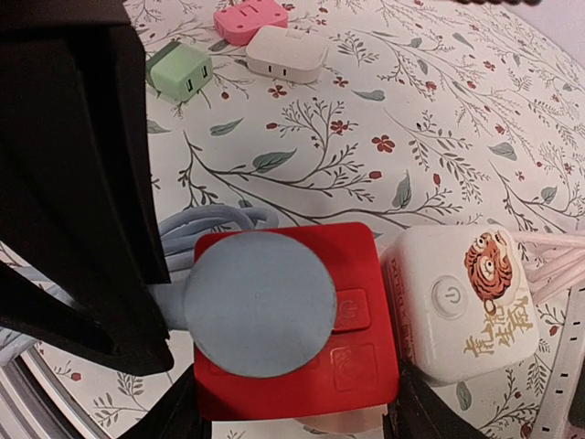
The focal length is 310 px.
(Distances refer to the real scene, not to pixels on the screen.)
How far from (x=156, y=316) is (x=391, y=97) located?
0.24m

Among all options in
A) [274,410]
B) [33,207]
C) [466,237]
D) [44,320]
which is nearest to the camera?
[33,207]

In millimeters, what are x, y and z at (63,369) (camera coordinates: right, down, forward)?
(-152, 100, 150)

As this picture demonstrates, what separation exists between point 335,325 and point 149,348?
49 mm

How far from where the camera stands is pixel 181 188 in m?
0.20

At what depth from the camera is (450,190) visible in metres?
0.21

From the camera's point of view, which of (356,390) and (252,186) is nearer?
(356,390)

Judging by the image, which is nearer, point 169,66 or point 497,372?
point 497,372

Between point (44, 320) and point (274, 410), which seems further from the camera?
point (274, 410)

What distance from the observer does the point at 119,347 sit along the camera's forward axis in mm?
60

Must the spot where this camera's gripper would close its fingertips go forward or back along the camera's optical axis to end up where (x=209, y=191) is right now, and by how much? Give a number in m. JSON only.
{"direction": "forward", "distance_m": 0.108}

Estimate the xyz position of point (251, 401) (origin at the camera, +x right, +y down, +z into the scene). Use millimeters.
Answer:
(-12, 50, 76)

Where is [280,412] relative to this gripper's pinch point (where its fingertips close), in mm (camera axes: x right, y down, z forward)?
(-5, 1, -19)

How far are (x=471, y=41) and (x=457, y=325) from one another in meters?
0.36

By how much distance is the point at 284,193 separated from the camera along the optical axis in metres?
0.20

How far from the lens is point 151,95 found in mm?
231

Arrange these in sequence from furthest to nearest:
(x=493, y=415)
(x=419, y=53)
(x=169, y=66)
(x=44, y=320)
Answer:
(x=419, y=53)
(x=169, y=66)
(x=493, y=415)
(x=44, y=320)

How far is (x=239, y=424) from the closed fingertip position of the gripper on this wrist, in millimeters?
93

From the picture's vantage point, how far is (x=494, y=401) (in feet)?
0.52

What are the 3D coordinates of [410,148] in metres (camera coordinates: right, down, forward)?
(0.089, -0.053, 0.223)

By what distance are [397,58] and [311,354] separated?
28.7cm

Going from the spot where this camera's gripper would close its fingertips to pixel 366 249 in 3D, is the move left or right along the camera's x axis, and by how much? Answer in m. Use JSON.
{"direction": "right", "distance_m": 0.021}

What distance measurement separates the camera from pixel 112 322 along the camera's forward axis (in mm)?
52

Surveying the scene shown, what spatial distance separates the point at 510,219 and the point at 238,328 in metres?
0.23

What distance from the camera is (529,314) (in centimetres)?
8.7

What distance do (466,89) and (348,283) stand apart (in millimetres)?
269

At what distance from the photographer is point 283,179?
0.21m
